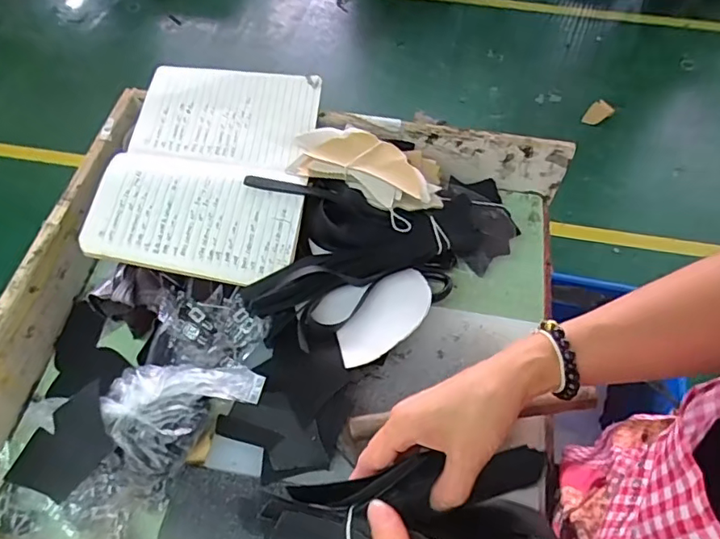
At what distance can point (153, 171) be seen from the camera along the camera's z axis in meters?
0.569

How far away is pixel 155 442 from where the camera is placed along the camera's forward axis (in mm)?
442

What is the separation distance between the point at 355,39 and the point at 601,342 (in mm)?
2039

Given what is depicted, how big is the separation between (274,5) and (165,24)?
0.470 meters

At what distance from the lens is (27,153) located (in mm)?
1805

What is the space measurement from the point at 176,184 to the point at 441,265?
304 mm

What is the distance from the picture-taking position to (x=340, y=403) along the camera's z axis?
46.9cm

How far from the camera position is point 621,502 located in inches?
10.33

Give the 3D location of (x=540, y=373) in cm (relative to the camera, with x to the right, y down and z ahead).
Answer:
(11.4, 6.6, 33.1)

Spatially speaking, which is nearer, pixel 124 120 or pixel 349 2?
pixel 124 120

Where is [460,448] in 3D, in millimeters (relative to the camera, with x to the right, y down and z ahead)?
(63, 111, 326)

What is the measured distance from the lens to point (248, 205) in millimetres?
561

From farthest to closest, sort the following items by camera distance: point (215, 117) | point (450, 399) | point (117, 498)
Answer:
point (215, 117) > point (117, 498) > point (450, 399)

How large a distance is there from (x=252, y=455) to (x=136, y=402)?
0.114 metres

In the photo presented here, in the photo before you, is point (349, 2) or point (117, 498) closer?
point (117, 498)

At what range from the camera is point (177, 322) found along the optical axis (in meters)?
0.531

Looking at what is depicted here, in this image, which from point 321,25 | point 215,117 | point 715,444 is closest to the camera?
point 715,444

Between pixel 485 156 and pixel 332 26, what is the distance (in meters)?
1.786

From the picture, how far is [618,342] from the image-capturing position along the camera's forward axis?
33.0 cm

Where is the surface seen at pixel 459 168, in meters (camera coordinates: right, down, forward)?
(0.125, -0.127, 0.654)

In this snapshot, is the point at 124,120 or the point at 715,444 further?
the point at 124,120

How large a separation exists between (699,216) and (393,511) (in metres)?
1.810

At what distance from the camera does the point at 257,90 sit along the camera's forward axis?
63.9 centimetres
